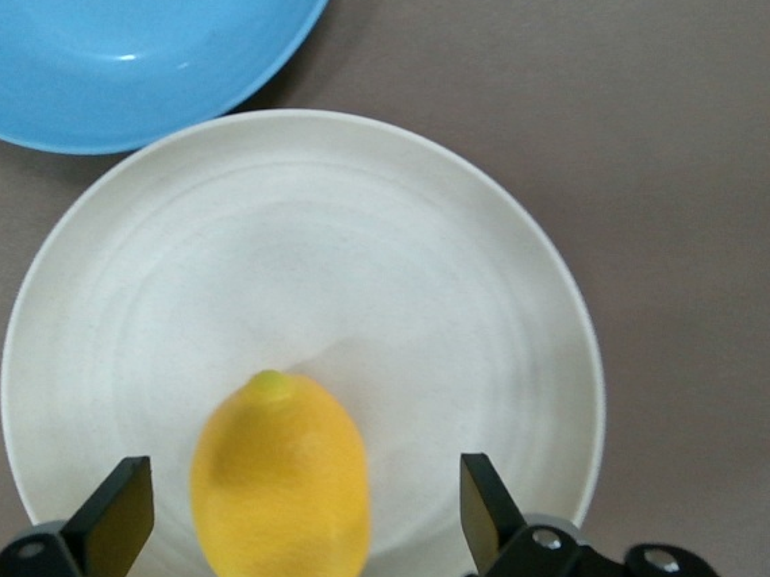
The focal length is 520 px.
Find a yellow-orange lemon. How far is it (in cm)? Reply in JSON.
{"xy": [281, 481], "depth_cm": 17.2}
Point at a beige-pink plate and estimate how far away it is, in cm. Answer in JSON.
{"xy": [446, 285], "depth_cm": 20.6}
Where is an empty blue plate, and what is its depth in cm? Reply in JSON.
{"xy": [108, 29], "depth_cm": 21.3}
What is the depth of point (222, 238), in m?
0.212
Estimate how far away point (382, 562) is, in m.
0.218
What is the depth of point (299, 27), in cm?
18.6
